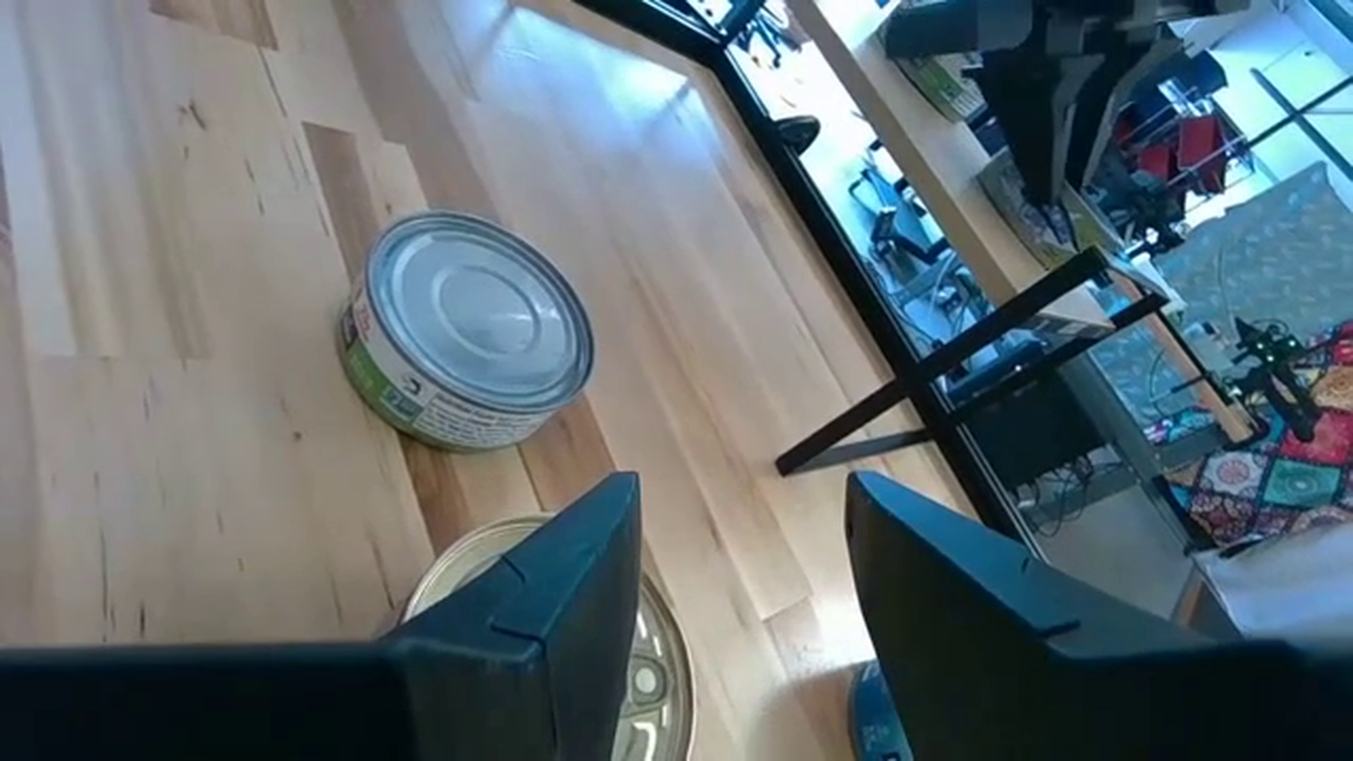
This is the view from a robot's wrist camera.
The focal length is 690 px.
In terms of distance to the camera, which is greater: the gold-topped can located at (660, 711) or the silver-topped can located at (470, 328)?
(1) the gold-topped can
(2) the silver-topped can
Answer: (2) the silver-topped can
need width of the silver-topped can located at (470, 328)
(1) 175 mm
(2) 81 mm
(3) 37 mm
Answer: (2) 81 mm
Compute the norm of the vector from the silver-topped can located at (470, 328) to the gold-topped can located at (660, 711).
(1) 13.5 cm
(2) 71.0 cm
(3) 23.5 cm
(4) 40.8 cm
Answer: (1) 13.5 cm
